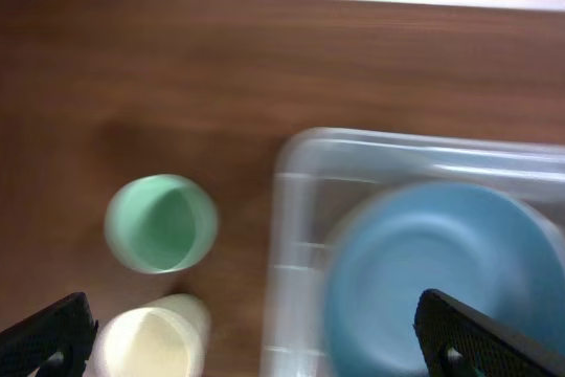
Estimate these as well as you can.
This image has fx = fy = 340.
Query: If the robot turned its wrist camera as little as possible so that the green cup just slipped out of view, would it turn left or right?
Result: right
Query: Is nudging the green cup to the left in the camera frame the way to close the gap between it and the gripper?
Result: no
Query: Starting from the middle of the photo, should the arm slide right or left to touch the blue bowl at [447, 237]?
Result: right
